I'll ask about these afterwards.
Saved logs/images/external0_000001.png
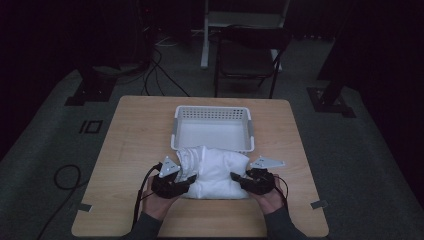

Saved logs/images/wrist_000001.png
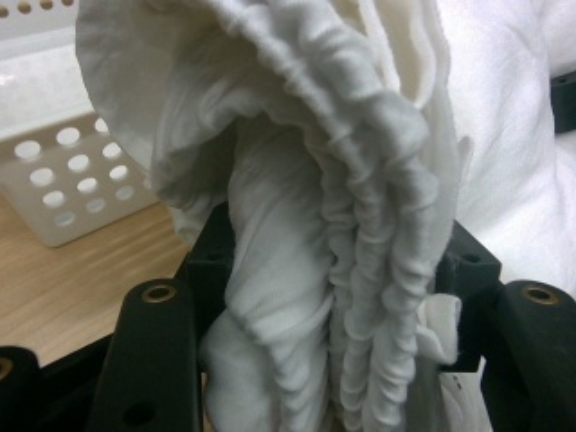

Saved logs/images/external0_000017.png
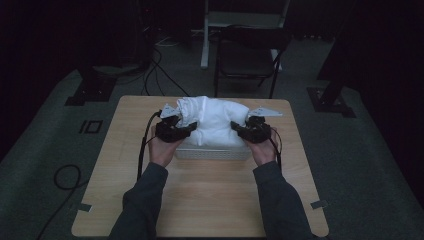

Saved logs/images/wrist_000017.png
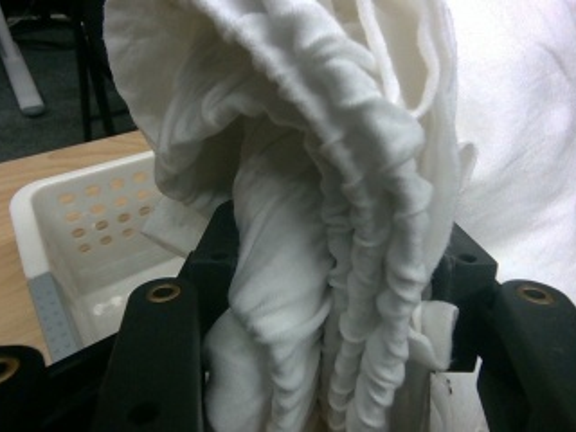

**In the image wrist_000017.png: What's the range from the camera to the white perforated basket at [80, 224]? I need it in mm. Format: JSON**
{"answer_mm": 255}

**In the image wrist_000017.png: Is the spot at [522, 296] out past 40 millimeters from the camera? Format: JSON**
{"answer": true}

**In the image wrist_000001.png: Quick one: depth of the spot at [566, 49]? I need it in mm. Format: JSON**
{"answer_mm": 155}

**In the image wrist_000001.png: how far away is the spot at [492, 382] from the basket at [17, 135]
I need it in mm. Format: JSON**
{"answer_mm": 158}

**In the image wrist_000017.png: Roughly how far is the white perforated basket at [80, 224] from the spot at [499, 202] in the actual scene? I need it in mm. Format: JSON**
{"answer_mm": 242}

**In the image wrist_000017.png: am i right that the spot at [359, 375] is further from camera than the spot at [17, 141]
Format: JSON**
{"answer": false}

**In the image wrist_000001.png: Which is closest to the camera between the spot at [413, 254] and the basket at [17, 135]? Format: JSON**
{"answer": "spot at [413, 254]"}

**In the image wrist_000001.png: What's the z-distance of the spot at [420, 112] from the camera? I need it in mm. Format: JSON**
{"answer_mm": 60}

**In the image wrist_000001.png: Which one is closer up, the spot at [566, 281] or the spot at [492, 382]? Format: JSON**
{"answer": "spot at [492, 382]"}

